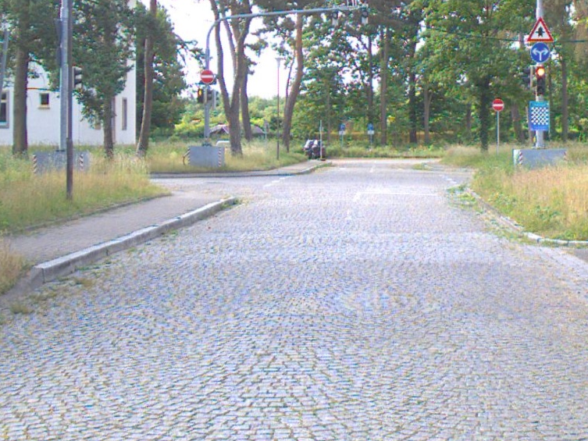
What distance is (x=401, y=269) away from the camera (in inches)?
566

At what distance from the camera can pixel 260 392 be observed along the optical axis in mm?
7595

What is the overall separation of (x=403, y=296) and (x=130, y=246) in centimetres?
762

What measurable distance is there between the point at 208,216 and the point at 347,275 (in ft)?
42.5

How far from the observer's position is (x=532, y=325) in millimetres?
10435

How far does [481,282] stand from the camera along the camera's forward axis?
13352 mm

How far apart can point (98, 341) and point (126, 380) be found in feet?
5.81

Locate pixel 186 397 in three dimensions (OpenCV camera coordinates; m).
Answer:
(-0.63, 0.99, 7.58)

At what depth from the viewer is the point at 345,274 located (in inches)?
549

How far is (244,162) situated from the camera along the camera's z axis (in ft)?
192

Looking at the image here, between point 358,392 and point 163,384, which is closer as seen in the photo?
point 358,392

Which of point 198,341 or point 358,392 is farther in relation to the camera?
point 198,341

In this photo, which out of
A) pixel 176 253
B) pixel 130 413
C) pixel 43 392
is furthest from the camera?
pixel 176 253

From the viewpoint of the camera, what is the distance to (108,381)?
8291 millimetres

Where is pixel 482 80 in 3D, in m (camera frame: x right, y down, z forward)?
(10.23, -7.23, 67.70)

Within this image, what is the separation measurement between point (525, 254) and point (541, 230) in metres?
3.88

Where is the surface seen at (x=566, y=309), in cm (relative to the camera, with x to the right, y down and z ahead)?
(252, 79, 1159)

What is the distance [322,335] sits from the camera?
32.1 feet

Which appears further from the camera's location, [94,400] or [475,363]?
[475,363]

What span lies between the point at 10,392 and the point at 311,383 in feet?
6.15

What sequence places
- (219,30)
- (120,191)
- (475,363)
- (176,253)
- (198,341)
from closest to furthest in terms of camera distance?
(475,363) < (198,341) < (176,253) < (120,191) < (219,30)

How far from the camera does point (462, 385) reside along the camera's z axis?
790 cm

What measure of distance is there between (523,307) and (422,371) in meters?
3.32
